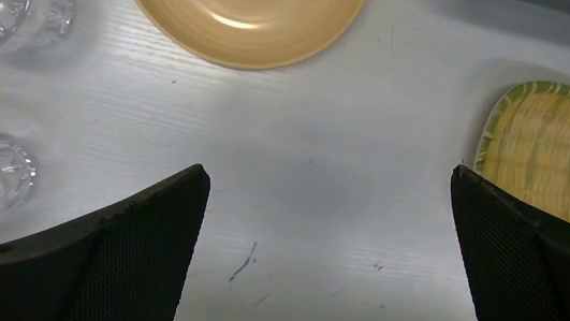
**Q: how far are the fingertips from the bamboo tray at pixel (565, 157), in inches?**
14.3 inches

